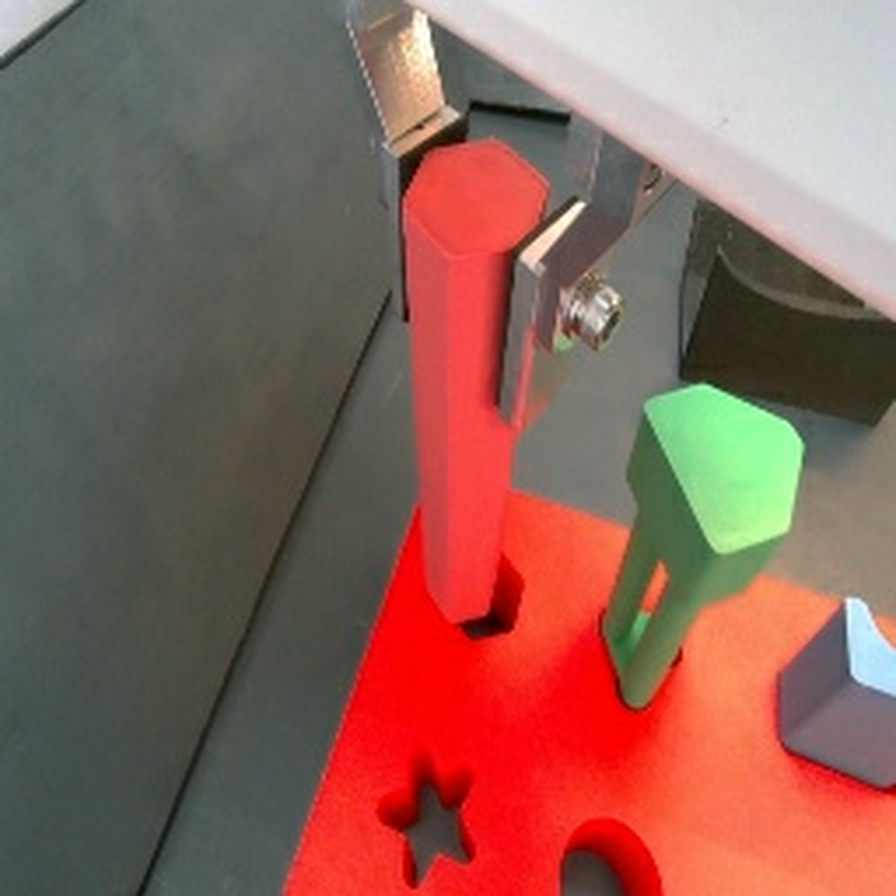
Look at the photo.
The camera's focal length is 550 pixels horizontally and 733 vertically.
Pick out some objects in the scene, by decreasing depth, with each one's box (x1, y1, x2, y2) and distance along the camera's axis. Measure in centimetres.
black curved block: [679, 203, 896, 424], 32.0 cm
red board with holes: [287, 497, 896, 896], 20.1 cm
blue-gray plastic block: [777, 598, 896, 788], 17.7 cm
green plastic peg: [602, 385, 802, 707], 14.5 cm

